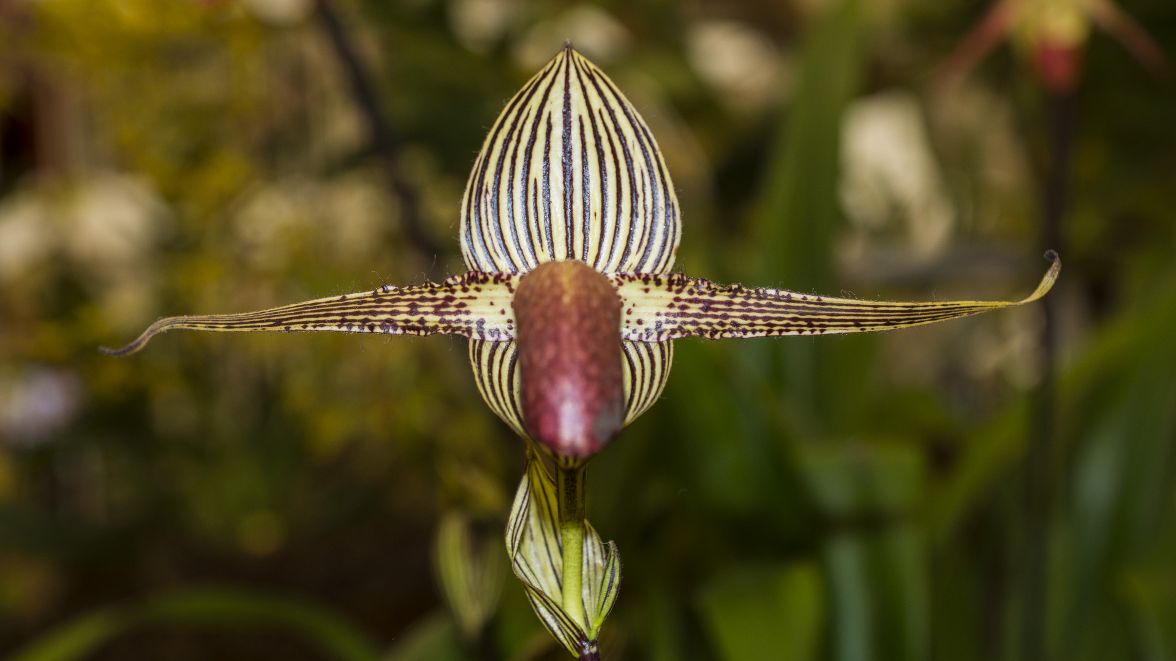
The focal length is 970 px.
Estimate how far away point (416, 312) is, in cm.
25.5
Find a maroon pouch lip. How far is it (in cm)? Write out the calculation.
Pixel: (571, 359)
Endpoints: (561, 262), (577, 458)
Apparent size = √((577 - 561)² + (458 - 262)²) = 197 px
Physical size ≈ 4.4 cm
Distance = focal length · physical size / apparent size = 970 · 4.4 / 197 = 21.7 cm
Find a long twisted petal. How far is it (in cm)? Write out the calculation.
Pixel: (774, 311)
Endpoints: (622, 314), (1056, 279)
Apparent size = √((1056 - 622)² + (314 - 279)²) = 435 px
Physical size ≈ 11.4 cm
Distance = focal length · physical size / apparent size = 970 · 11.4 / 435 = 25.4 cm
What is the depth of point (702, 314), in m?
0.26
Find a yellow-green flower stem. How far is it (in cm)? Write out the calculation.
Pixel: (572, 539)
Endpoints: (569, 468), (576, 622)
Apparent size = √((576 - 569)² + (622 - 468)²) = 154 px
Physical size ≈ 3.8 cm
Distance = focal length · physical size / apparent size = 970 · 3.8 / 154 = 23.9 cm
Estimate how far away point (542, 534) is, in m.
0.27
